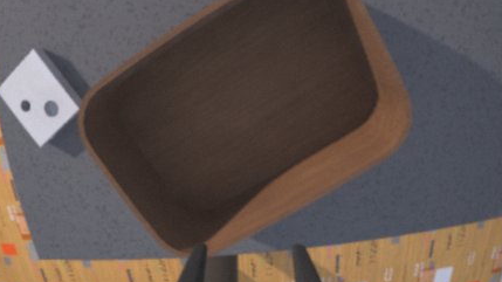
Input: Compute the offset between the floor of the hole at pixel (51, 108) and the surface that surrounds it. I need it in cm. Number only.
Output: 1
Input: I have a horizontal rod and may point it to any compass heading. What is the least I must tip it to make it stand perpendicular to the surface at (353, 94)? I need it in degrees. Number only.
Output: 90
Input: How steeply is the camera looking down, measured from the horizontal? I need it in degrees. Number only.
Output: 73
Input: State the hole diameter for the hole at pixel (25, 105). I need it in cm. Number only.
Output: 1
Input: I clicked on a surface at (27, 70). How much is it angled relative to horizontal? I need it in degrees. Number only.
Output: 0
